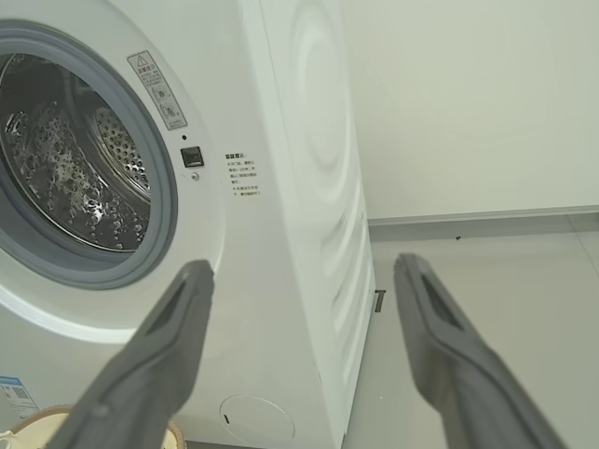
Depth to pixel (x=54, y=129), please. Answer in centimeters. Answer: 65 centimeters
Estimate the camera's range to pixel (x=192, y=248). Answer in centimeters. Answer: 55 centimeters
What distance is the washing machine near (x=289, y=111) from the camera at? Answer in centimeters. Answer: 49 centimeters
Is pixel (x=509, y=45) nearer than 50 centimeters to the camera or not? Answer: no
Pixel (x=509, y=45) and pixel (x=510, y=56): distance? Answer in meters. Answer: 0.02 meters
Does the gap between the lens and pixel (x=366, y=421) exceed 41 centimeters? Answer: yes
